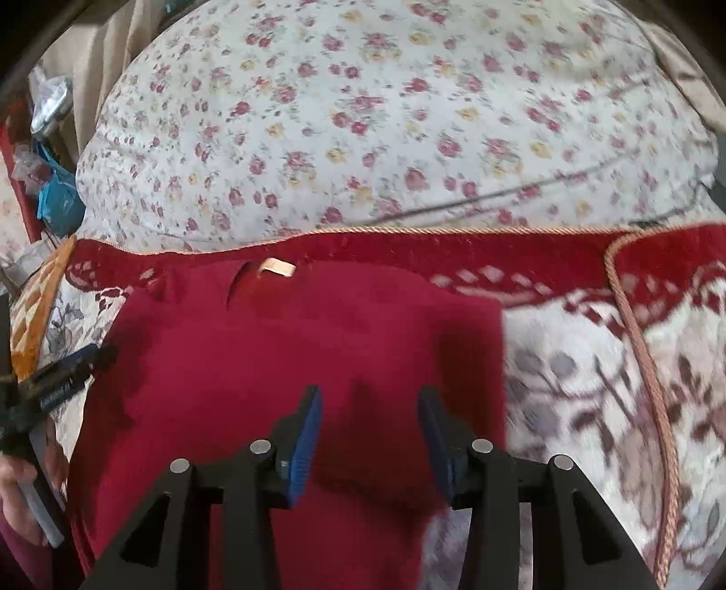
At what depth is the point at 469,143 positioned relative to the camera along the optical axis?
0.267 meters

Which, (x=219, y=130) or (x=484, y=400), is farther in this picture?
(x=219, y=130)

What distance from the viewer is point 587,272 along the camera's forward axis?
0.798 feet

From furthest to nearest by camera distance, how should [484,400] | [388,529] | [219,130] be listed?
1. [219,130]
2. [484,400]
3. [388,529]

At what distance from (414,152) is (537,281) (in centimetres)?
20.3

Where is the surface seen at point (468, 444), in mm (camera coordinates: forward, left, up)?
(76, -31, -37)

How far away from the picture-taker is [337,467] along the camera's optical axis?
0.463ft

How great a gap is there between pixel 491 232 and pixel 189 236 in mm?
473

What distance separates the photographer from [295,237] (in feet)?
1.187

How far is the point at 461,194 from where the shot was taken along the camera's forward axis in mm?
292

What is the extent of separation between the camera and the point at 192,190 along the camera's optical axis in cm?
36.1

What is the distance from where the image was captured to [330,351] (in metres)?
0.202

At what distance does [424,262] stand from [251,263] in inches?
7.95

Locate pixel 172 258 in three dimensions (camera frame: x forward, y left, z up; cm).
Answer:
(40.8, 34.8, 11.5)

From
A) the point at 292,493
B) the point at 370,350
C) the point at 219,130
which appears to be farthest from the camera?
the point at 219,130

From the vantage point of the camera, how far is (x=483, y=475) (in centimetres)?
6.4

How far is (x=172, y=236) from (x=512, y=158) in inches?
21.95

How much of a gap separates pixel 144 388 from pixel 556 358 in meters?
0.359

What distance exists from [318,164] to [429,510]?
36.9 cm

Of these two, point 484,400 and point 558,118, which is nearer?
point 484,400

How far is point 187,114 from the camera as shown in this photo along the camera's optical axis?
0.311 metres

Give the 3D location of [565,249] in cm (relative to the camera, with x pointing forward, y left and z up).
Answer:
(26.7, -24.2, 8.8)

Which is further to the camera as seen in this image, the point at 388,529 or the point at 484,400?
the point at 484,400
